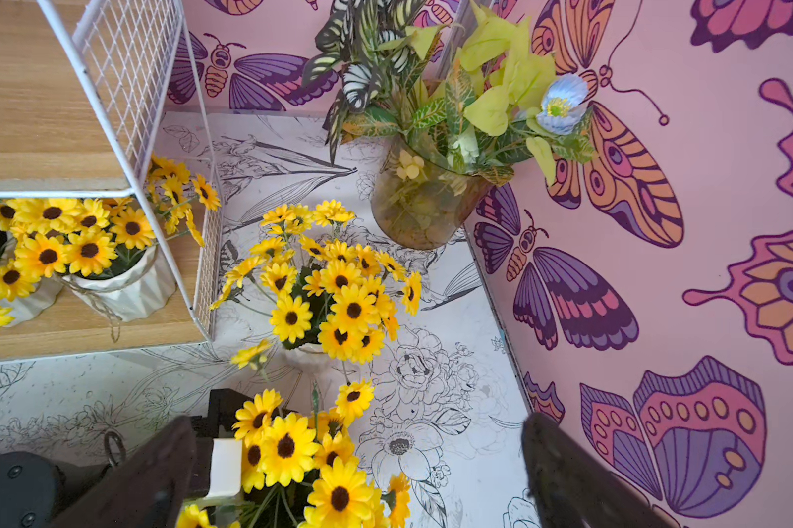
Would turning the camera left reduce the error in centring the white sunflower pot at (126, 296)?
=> yes
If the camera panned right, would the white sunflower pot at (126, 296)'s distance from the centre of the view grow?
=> yes
